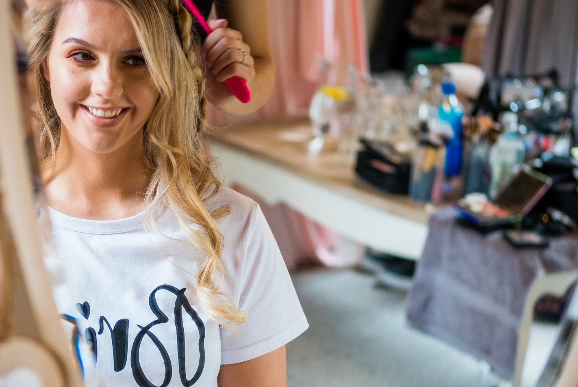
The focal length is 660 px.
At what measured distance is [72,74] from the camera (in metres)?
0.44

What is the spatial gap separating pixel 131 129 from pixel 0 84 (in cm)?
13

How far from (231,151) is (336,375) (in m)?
0.48

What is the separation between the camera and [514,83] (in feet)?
6.35

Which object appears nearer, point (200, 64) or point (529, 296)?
point (200, 64)

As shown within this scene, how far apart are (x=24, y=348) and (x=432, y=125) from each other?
1.54 m

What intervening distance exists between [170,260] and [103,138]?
10cm

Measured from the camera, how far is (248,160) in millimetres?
1250

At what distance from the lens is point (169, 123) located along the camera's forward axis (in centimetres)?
47

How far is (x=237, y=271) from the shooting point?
49 cm

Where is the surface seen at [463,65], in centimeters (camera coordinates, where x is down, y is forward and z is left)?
(-65, 335, -88)

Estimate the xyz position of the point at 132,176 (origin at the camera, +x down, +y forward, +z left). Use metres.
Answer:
(-0.01, 0.49, 0.11)

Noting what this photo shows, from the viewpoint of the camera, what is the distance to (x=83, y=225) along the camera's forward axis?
463 mm

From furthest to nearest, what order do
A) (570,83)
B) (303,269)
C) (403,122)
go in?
1. (570,83)
2. (403,122)
3. (303,269)

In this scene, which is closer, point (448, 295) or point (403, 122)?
point (448, 295)

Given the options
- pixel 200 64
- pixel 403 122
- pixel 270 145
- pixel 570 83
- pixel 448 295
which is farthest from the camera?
pixel 570 83

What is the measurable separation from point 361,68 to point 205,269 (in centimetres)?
151

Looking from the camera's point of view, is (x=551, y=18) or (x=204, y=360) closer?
(x=204, y=360)

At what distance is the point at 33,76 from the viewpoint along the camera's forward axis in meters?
0.38

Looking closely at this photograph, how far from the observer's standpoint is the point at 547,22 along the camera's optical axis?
109 inches

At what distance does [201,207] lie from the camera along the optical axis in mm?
489

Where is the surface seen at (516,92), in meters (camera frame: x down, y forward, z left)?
(-0.29, 1.89, -0.65)

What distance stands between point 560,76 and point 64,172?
8.58 feet
